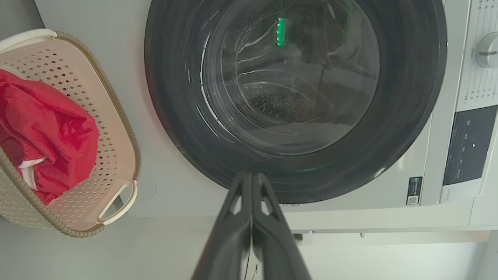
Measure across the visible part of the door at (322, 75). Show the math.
True span ≈ 40.8 cm
Endpoints: (146, 75), (442, 75)
Apparent span = 442 - 146 = 296 px
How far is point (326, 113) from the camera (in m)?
0.43
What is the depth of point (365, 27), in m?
0.36
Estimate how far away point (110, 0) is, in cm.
37.3
